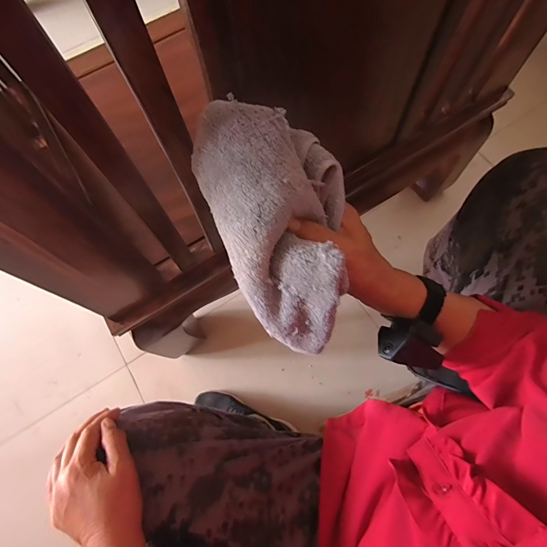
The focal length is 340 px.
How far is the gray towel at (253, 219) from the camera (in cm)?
28.7
